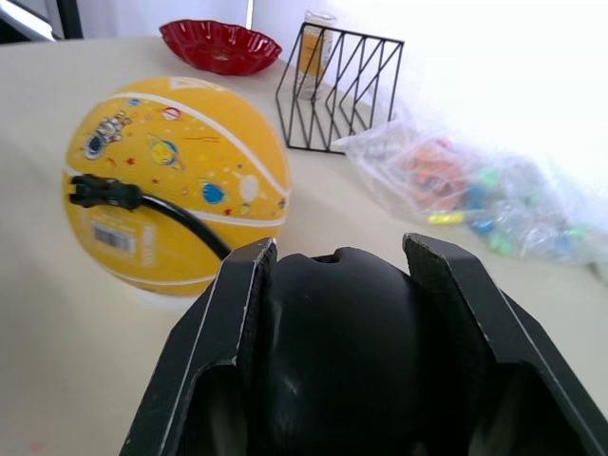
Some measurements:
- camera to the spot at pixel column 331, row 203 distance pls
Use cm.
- Approximately 45.2 centimeters.
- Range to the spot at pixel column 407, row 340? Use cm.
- Looks like 6.6 centimeters.
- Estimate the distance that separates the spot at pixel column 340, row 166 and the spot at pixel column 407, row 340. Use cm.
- It's about 46.4 centimeters.
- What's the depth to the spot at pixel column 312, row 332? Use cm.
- The depth is 6.6 centimeters.
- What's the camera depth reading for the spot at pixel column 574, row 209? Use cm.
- It's 49.7 centimeters away.
